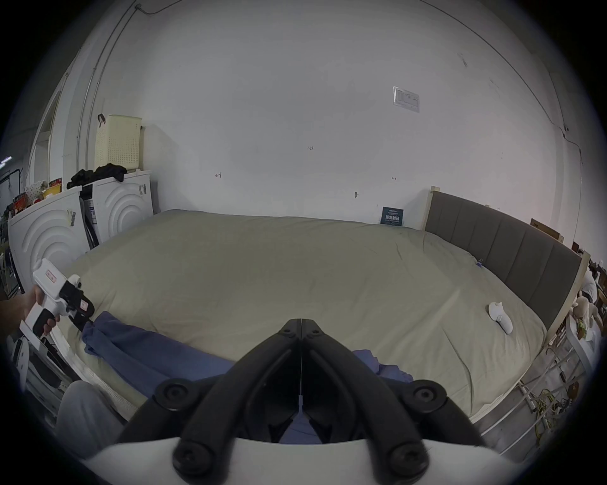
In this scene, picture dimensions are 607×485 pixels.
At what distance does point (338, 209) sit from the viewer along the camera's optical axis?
1209mm

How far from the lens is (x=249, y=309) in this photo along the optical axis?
1.255 ft

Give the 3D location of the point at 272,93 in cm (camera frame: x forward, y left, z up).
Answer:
(91.2, 20.6, 99.5)

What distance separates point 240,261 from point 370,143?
1.08 meters

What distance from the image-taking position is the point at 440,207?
958 mm

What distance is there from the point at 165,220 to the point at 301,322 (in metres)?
1.17

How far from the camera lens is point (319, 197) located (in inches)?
46.44

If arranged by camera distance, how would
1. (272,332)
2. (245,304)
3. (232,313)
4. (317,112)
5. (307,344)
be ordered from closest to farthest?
(307,344)
(272,332)
(232,313)
(245,304)
(317,112)

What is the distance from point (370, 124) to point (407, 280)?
3.378ft

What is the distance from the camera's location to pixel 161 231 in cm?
74.1

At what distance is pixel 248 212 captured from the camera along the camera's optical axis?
1.22 meters

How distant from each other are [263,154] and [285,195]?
12.51 inches

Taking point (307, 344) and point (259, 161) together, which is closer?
point (307, 344)

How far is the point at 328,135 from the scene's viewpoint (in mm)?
1027

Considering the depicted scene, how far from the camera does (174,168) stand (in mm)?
1093

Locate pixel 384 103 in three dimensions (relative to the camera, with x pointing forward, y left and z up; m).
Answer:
(0.910, -0.557, 0.962)

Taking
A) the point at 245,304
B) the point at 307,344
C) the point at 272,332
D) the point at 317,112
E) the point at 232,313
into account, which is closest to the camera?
the point at 307,344

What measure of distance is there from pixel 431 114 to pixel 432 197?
665 mm

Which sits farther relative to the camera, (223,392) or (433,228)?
(433,228)

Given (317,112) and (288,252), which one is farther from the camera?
(317,112)

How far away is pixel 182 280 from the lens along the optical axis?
1.436 feet

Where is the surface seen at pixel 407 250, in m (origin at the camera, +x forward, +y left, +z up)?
(0.754, -0.488, -0.035)

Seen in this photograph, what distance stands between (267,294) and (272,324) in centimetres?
10.1
